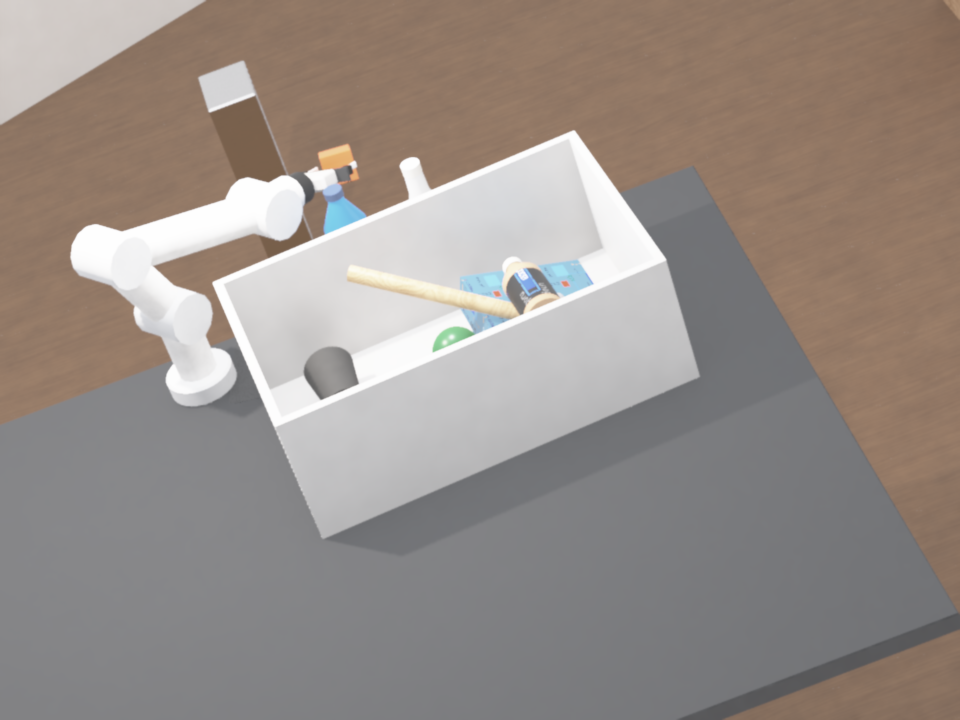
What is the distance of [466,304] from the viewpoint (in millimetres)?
3931

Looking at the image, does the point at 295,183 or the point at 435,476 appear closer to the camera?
the point at 435,476

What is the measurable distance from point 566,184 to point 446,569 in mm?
712

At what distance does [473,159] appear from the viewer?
6.23 m

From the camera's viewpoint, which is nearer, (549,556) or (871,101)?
(549,556)

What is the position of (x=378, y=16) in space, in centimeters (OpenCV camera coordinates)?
(-26.3, -88.9, 687.2)

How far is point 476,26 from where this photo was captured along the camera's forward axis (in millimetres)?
6698

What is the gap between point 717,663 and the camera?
3.44 m

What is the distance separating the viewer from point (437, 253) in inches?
161.80

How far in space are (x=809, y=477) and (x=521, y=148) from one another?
265.9 centimetres

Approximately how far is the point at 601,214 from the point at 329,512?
649 millimetres

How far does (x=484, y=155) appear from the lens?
6.23 meters

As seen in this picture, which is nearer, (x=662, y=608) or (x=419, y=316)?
(x=662, y=608)

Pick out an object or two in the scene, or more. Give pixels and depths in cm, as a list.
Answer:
- hammer (432, 292): 393.7 cm

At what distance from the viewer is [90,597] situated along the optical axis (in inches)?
152.99

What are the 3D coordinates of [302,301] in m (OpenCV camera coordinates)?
(-0.273, -0.090, 4.082)

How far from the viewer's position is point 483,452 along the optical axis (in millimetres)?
3848

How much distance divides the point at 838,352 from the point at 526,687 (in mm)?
1997
